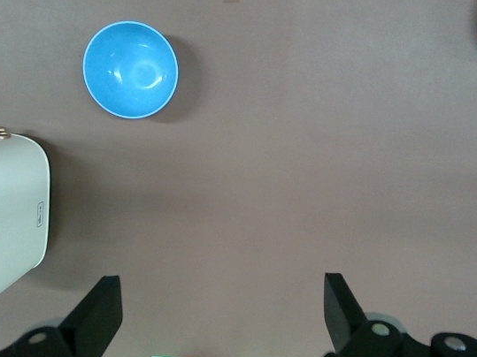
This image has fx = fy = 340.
Does a 18 centimetres opening suffice to grasp the blue bowl seen at (130, 65) across its width? Answer yes or no.
yes
